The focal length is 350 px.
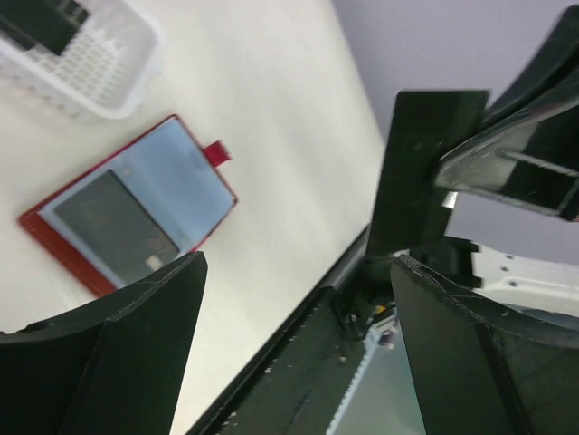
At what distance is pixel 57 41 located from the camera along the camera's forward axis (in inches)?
9.91

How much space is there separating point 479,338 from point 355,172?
0.516 metres

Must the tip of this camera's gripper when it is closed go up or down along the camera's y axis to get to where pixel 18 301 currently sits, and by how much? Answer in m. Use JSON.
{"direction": "down", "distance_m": 0.032}

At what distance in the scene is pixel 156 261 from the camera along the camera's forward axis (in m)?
0.280

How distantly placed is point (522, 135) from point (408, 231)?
0.236 feet

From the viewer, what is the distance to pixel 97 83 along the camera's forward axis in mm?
274

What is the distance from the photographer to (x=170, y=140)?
1.020 ft

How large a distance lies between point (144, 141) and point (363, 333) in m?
0.368

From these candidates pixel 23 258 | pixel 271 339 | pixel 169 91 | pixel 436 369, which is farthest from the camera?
pixel 271 339

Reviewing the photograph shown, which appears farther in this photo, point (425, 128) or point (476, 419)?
point (425, 128)

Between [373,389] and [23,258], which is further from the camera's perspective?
[373,389]

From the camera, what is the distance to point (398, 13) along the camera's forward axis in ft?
2.049

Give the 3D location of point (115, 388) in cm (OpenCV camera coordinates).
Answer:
(-3.9, 3.7, 7.6)

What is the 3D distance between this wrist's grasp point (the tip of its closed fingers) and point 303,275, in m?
0.282

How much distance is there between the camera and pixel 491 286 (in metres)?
0.413

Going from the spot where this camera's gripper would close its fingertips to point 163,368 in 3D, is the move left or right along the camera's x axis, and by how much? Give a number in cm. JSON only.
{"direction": "left", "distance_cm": 3.9}

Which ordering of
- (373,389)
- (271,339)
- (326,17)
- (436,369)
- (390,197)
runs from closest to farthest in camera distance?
(436,369), (390,197), (271,339), (373,389), (326,17)

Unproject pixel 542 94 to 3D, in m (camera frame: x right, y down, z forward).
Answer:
(0.124, -0.061, 0.174)

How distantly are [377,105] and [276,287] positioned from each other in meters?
0.481

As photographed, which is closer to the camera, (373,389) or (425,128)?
(425,128)

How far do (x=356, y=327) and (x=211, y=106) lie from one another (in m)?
0.333

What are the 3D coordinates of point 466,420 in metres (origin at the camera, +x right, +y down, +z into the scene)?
(0.039, 0.046, 0.079)

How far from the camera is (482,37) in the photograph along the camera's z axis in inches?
22.77

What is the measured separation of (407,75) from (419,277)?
64.1cm

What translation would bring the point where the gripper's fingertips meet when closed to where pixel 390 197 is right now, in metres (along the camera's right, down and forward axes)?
(0.045, -0.029, 0.020)

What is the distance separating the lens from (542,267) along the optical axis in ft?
1.400

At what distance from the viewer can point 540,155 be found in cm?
18.1
